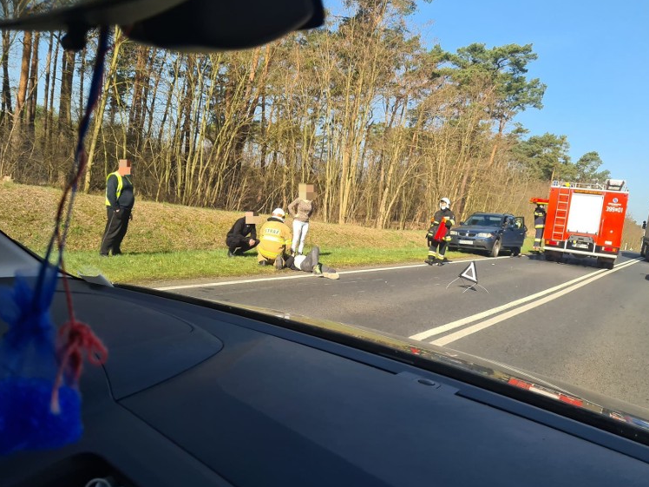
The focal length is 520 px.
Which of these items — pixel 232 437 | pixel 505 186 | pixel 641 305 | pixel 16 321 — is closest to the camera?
pixel 16 321

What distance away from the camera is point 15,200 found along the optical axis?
3.29 meters

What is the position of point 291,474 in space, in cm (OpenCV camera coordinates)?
(-8, 56, 125)

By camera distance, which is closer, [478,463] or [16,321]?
[16,321]

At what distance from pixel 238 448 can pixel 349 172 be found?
2628 centimetres

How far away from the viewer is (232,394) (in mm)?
1645

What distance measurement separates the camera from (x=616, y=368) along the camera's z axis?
6.03 meters

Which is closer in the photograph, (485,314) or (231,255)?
(485,314)

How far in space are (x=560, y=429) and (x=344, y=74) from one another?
18.1 metres

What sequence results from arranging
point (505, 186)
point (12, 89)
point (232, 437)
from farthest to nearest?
point (505, 186) → point (12, 89) → point (232, 437)

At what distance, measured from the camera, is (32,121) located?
9.22 feet

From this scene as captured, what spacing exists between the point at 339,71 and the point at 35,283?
55.8 ft

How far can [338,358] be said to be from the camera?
225 centimetres

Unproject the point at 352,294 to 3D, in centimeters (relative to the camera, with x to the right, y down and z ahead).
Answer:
(51, 92, 934)

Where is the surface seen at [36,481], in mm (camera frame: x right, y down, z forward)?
(-683, 564, 1240)

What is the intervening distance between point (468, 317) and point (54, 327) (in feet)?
26.3

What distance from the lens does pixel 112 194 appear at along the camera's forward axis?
6662mm

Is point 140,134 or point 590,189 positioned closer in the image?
point 140,134

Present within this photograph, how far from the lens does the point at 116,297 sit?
2.67 metres

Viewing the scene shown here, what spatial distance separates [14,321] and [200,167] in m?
15.1

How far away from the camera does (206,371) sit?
181cm

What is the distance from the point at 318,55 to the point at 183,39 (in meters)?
6.45

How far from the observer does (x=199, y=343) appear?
6.72 feet
